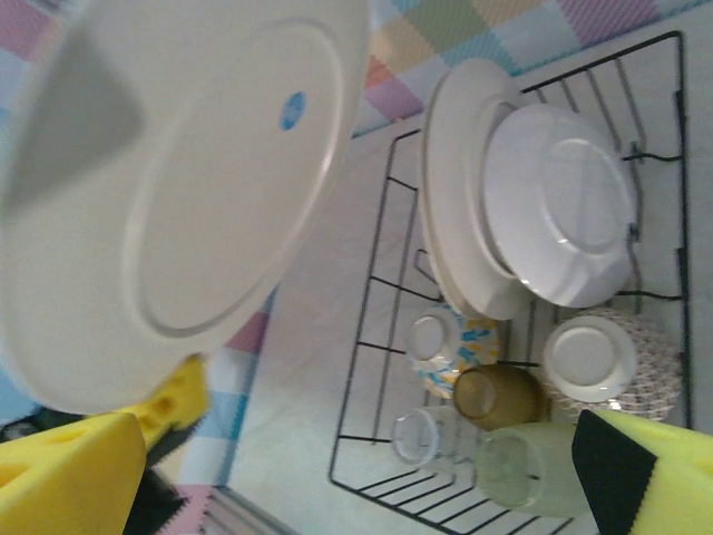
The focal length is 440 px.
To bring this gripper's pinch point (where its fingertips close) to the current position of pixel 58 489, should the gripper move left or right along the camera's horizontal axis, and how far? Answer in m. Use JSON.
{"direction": "left", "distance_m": 0.048}

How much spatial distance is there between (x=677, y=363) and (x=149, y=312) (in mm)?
414

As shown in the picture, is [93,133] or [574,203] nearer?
[93,133]

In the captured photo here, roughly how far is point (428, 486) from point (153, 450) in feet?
1.279

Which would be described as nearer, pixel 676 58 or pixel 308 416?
pixel 676 58

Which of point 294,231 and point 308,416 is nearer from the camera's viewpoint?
point 294,231

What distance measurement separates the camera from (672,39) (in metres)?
0.492

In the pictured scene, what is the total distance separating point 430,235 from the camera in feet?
1.163

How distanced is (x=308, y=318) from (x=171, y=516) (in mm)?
558

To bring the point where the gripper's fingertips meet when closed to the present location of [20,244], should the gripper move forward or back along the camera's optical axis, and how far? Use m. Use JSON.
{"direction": "forward", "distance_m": 0.029}

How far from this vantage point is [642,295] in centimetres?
42.5

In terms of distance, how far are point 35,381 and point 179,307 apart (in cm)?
7.1

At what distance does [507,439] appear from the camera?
0.339 metres

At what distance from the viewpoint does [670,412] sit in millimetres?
382

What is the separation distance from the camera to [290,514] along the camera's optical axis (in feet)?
2.213

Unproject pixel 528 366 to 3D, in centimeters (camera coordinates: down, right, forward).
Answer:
(10.3, 18.8, 46.2)

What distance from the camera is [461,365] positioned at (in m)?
0.475

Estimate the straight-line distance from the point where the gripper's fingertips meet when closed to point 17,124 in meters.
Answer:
0.112

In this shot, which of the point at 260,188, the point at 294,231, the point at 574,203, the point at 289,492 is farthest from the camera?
the point at 289,492

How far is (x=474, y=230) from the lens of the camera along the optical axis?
37.1 centimetres

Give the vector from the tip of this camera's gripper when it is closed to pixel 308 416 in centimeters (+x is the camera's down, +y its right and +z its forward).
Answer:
(20.7, -7.3, 62.6)

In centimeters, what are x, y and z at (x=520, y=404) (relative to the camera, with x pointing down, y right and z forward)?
(12.7, 15.9, 41.0)

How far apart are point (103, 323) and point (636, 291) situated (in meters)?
0.445

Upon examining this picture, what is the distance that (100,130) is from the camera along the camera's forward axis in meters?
0.128

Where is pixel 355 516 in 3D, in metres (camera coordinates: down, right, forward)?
(0.333, 0.006, 0.585)

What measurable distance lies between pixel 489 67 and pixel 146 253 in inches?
14.37

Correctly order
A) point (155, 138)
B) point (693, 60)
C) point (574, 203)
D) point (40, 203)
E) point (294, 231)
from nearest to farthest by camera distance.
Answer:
point (40, 203)
point (155, 138)
point (294, 231)
point (574, 203)
point (693, 60)
